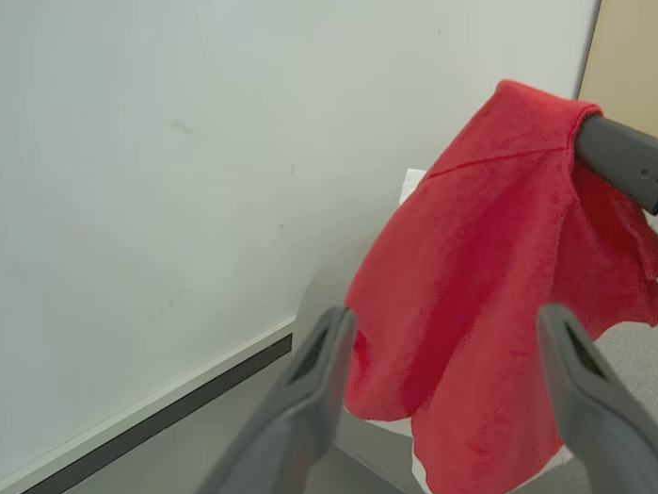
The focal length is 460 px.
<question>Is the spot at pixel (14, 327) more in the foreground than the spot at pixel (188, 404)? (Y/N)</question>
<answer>Y</answer>
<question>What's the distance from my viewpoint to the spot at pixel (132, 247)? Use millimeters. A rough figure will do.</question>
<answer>639</answer>
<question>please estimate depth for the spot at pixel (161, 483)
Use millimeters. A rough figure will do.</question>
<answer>678</answer>
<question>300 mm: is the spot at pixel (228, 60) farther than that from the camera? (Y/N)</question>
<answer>Y</answer>
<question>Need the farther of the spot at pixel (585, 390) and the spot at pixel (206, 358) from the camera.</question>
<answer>spot at pixel (206, 358)</answer>
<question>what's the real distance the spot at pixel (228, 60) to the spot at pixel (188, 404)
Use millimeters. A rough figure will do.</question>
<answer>515</answer>
